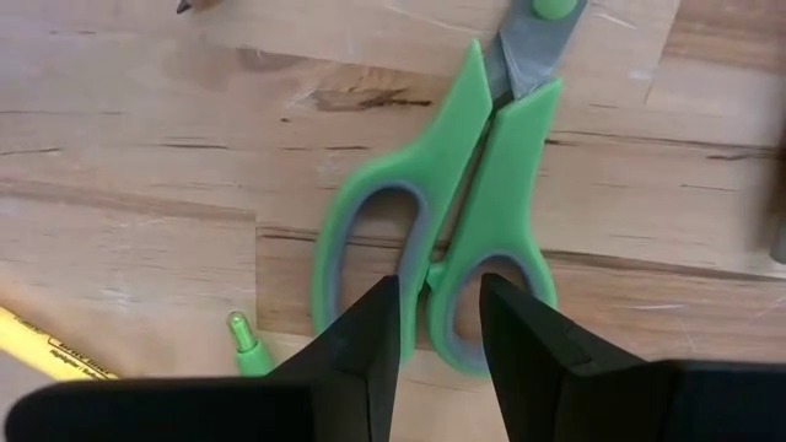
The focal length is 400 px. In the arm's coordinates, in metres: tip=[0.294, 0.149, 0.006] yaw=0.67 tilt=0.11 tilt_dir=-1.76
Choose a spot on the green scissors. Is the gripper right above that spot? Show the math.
Green scissors: at (501, 197)
Spot straight below the gripper: (439, 278)
Gap right in the image ≈ 0.015 m
Gap up in the image ≈ 0.025 m
Image right, in the arm's axes = (cos(yaw), sin(yaw)) = (cos(0.67), sin(0.67)) = (0.784, 0.621)
Image up, in the arm's axes = (-sin(yaw), cos(yaw)) = (-0.621, 0.784)
Move = gap right × image right + gap up × image up = 0.015 × (0.784, 0.621) + 0.025 × (-0.621, 0.784) = (-0.004, 0.029) m
Goal = tip + move = (0.294, 0.149) + (-0.004, 0.029) = (0.290, 0.178) m
Length of the move = √((-0.004)² + 0.029²) = 0.029 m
Lined up (within 0.02 m)? 0.029 ≥ 0.02, so no
